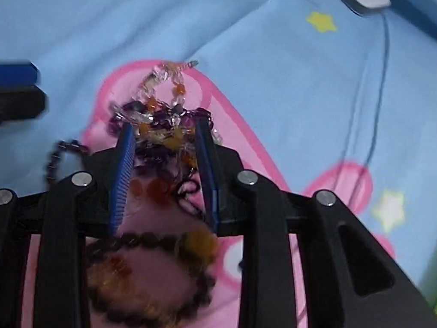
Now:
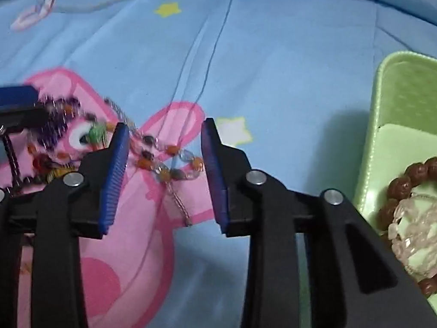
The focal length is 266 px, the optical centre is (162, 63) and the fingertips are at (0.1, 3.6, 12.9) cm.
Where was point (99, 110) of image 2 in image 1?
[246, 145]
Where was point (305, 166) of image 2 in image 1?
[430, 251]
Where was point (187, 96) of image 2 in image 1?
[356, 155]
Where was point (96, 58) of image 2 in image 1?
[239, 64]
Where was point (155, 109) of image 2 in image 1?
[325, 164]
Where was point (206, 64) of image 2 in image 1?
[372, 115]
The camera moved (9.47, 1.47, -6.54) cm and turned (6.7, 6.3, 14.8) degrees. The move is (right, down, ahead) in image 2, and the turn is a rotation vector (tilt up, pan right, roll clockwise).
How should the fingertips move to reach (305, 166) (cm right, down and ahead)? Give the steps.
Same point in image 1: (430, 251)
Lens distortion: too large to triangulate
Depth by eye ≈ 13.1 cm
Right of the camera ≈ 8.4 cm
Down from the camera ≈ 6.0 cm
Offset = (right, down, depth) − fingertips = (8.4, 6.0, 13.1) − (0.1, 3.6, 12.9) = (8.3, 2.4, 0.2) cm
Between the fingers? no
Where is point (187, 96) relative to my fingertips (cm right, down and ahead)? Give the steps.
Same point in image 1: (356, 155)
Lens distortion: too large to triangulate
Depth by eye ≈ 18.8 cm
Right of the camera = (x − centre x) × depth / focal length = (187 − 162) × 18.8 / 266 = 1.8 cm
Down from the camera = (y − centre y) × depth / focal length = (96 − 63) × 18.8 / 266 = 2.3 cm
Offset = (right, down, depth) − fingertips = (1.8, 2.3, 18.8) − (0.1, 3.6, 12.9) = (1.7, -1.3, 5.9) cm
Between the fingers? no
